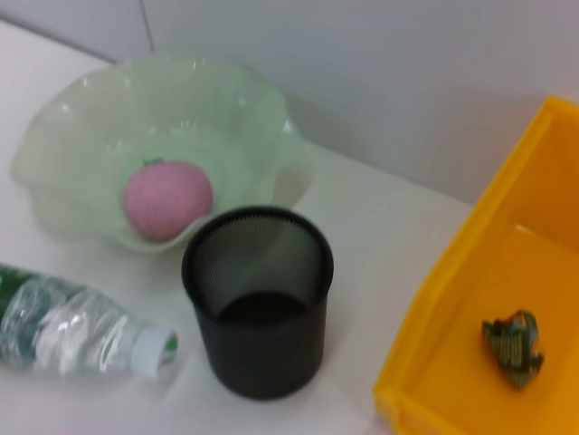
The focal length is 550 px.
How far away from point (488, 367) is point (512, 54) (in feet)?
0.658

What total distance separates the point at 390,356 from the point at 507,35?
206mm

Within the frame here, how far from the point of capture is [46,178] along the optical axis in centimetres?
41.8

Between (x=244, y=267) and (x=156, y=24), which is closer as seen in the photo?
(x=244, y=267)

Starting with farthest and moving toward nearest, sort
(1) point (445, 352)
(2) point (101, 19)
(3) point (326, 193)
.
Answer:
(2) point (101, 19) → (3) point (326, 193) → (1) point (445, 352)

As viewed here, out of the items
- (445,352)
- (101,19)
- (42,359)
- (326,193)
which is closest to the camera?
(42,359)

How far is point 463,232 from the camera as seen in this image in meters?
0.292

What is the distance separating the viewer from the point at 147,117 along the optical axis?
49.1cm

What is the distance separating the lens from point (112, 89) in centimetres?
47.6

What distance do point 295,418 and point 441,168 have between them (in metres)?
0.224

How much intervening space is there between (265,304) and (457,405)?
141 millimetres

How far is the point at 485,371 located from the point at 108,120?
14.15 inches

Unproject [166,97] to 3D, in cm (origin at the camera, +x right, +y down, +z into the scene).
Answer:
(-11.5, -10.8, 48.8)

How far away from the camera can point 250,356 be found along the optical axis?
30.2cm

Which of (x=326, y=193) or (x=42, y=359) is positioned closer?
(x=42, y=359)

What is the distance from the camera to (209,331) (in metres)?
0.298

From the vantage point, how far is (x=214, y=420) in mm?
345

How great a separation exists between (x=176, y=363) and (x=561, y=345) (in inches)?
10.17

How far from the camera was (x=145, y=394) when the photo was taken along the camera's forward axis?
0.356 metres

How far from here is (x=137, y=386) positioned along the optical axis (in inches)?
14.15

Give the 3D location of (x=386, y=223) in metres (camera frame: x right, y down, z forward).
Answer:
(0.073, 0.004, 0.441)

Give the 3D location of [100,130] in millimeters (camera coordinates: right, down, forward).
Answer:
(-167, -75, 473)

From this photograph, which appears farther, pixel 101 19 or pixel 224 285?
pixel 101 19
